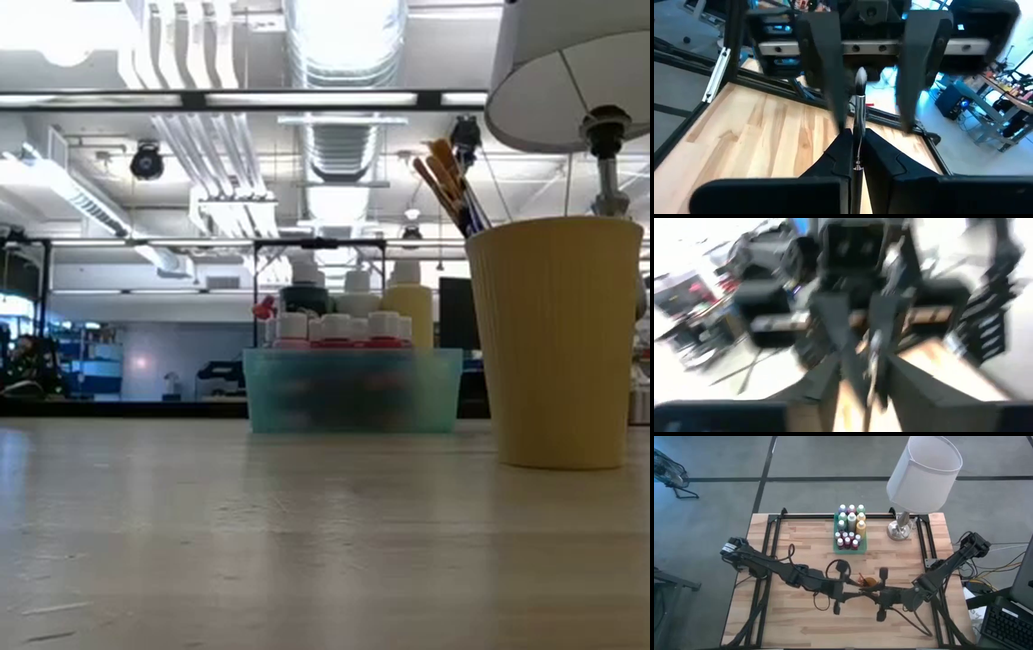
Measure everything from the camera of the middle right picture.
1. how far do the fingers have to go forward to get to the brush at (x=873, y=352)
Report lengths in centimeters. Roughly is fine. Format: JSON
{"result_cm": 2}
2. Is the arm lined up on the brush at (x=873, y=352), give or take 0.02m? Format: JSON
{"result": true}
